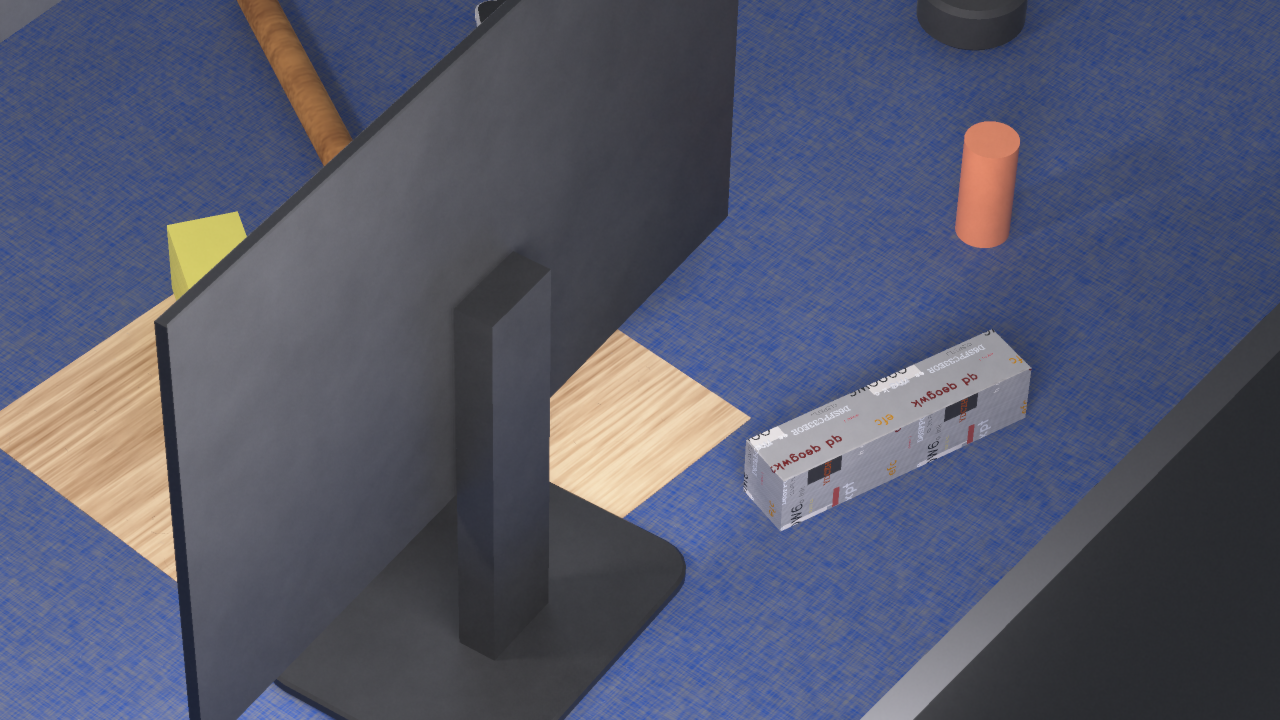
Q: Estimate the camera's range to the box located at (x=885, y=429). Use m. Digits only.
A: 2.44
Q: closer one? the cylinder located at (x=987, y=184) / the monitor located at (x=441, y=377)
A: monitor
Q: Which sits further from the lens, pixel (x=471, y=196) or pixel (x=1075, y=420)?
A: pixel (x=1075, y=420)
Q: i need the depth for pixel (x=642, y=242)
Use m. Digits only.
A: 2.34
Q: So how far away from us is pixel (x=1011, y=390) in this picture in m? Digits only.
A: 2.48
